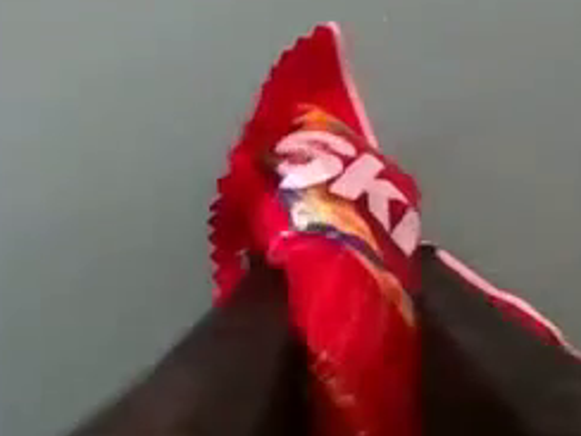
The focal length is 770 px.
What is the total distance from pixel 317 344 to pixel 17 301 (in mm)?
42

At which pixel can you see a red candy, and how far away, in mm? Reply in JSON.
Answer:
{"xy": [336, 253], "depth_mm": 86}

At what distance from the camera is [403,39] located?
0.369 ft

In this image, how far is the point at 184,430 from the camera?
0.062m

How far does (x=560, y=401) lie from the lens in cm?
6.7

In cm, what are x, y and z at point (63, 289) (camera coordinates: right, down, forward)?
(-2.9, 0.9, 10.0)

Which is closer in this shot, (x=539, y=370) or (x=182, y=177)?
(x=539, y=370)

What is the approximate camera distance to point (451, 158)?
10.7cm

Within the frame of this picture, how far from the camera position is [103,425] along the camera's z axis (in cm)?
6.2

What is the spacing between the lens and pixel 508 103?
11.0cm

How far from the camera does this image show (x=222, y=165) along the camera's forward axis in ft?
0.346

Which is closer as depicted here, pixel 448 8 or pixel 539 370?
pixel 539 370

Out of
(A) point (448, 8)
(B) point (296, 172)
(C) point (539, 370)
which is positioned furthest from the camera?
(A) point (448, 8)

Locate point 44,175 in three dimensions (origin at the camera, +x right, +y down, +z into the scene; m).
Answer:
(-0.034, -0.006, 0.105)

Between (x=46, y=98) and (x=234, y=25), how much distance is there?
2.9 centimetres

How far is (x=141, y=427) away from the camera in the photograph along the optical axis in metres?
0.062

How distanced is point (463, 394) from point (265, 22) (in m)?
0.062
